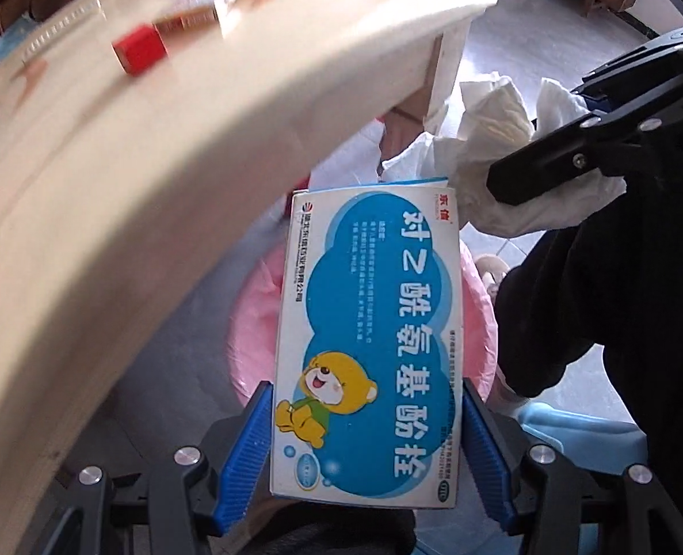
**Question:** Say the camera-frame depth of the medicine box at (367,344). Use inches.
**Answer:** roughly 4.1 inches

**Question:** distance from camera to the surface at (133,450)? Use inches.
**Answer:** roughly 20.6 inches

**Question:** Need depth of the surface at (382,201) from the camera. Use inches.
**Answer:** roughly 4.7 inches

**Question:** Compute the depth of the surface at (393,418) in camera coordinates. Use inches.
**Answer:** roughly 3.8 inches

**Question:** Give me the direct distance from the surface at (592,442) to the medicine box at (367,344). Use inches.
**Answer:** roughly 15.6 inches

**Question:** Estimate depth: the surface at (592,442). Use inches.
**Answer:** roughly 12.2 inches

